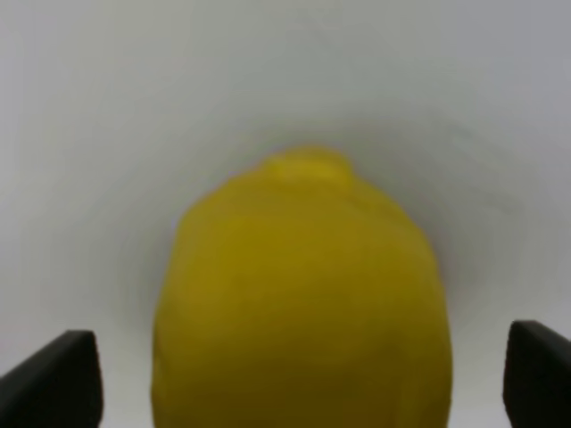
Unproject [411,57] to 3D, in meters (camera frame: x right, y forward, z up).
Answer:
(0.033, 0.141, 0.042)

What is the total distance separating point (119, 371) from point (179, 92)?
0.081 m

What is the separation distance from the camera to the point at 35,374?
0.312 ft

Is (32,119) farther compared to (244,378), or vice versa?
(32,119)

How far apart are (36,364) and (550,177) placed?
13.7 cm

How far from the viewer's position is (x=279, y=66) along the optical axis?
0.457ft

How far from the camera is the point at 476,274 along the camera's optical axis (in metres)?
0.158

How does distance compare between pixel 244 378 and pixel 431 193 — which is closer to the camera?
pixel 244 378

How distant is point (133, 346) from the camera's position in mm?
154

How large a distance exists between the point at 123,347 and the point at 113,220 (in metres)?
0.037

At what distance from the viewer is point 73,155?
5.52 inches

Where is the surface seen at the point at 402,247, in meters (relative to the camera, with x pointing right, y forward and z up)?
(0.025, 0.116, -0.006)

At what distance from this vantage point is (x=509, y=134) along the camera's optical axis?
0.489 feet

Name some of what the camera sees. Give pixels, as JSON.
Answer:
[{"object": "lemon", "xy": [303, 304]}]

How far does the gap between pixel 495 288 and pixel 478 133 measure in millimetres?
46

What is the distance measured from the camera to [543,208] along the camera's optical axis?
0.155 meters

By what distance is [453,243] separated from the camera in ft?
0.506
